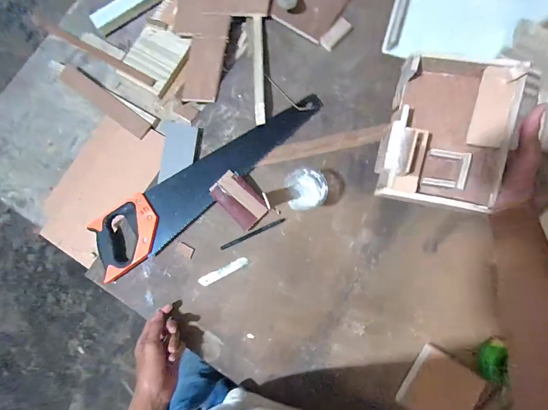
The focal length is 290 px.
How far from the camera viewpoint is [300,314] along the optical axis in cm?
54.0

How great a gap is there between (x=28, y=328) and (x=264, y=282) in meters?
1.41

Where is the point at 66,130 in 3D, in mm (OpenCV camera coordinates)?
(-469, -168, 630)

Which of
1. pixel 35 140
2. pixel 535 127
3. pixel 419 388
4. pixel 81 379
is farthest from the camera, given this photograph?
pixel 81 379

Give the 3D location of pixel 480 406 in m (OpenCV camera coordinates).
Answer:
(0.348, 0.343, 0.493)

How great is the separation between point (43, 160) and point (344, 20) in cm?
71.7

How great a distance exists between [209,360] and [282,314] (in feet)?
0.52

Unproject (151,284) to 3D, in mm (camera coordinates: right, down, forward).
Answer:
(-240, 156, 538)

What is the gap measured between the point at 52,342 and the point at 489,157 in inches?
68.18

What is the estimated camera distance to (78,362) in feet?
4.26

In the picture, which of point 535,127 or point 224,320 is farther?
point 224,320

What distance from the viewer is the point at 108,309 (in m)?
1.41

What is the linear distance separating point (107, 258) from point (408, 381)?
59.3 centimetres

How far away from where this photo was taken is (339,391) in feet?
1.68

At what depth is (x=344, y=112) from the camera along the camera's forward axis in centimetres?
60.0

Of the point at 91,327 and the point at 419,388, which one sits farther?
the point at 91,327

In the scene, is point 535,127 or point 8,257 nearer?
point 535,127

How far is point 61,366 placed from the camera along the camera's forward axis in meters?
1.26

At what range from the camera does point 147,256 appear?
1.722ft

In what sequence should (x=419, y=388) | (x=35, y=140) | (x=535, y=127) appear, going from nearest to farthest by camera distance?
(x=535, y=127), (x=419, y=388), (x=35, y=140)

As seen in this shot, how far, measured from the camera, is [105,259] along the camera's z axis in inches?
20.24

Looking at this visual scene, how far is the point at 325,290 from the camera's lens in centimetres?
54.8

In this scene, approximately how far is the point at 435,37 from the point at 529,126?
0.35m
